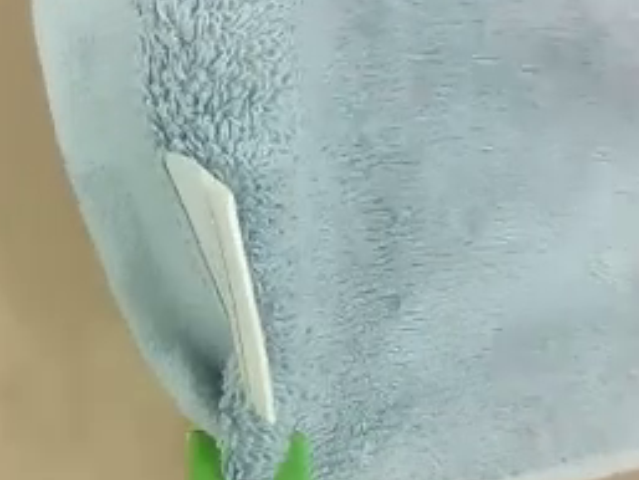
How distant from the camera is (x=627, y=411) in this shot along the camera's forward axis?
19.5cm

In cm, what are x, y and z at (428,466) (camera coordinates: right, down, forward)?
(2.4, 4.9, 19.2)

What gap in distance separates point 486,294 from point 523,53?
0.158 feet

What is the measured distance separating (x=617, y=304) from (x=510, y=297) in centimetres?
2.5

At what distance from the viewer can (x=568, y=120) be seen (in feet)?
0.56

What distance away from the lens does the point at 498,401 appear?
0.622 ft

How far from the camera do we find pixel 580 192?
0.17m

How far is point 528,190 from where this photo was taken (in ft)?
0.57

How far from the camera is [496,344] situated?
0.18 m

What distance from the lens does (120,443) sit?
0.20m

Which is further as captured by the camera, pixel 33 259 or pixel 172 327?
pixel 33 259

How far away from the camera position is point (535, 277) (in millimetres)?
180

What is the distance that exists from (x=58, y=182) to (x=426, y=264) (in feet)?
0.25

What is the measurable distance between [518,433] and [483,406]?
12 millimetres

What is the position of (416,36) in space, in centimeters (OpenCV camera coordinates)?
(1.8, -3.7, 16.2)
